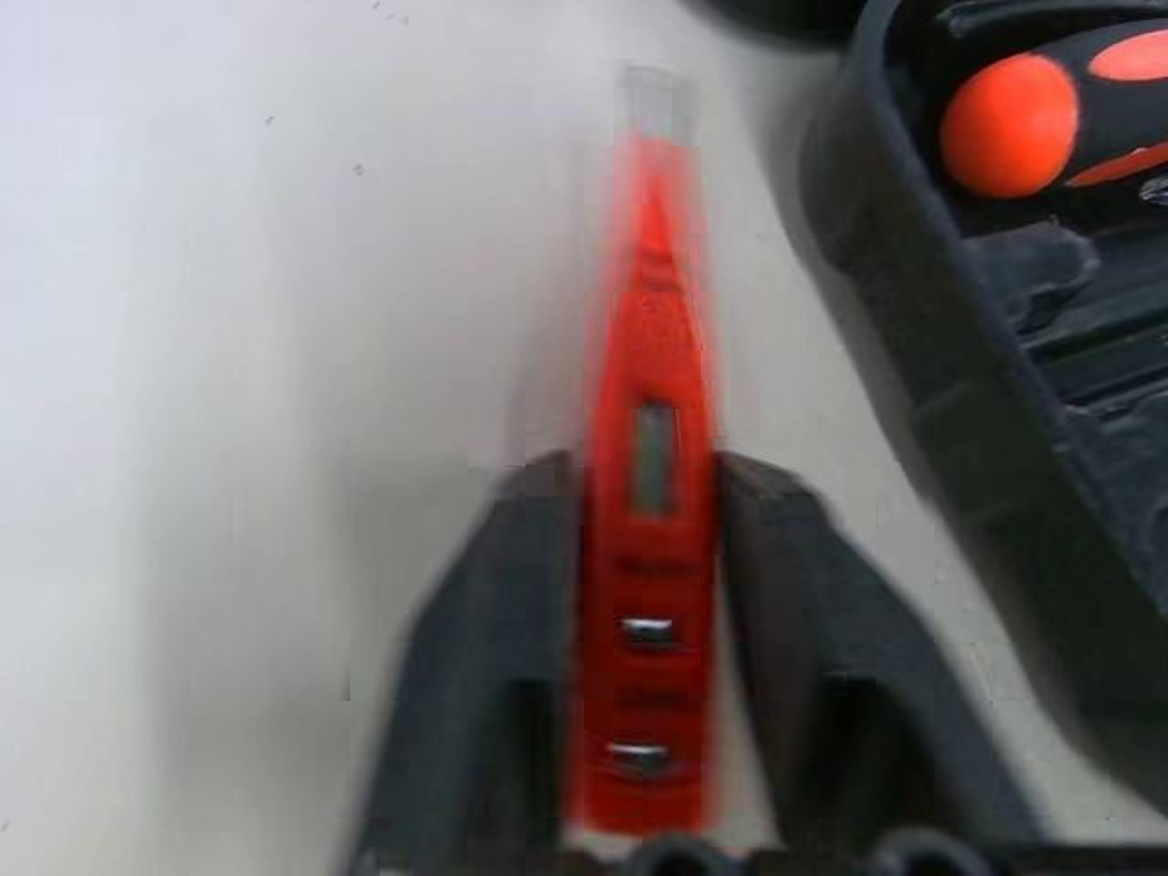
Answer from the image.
I'm about to grab the slim orange tester screwdriver. How wide is it, in centimetres?
1.7 centimetres.
What's the distance to the slim orange tester screwdriver from the camera position, in centimetres?
9.1 centimetres.
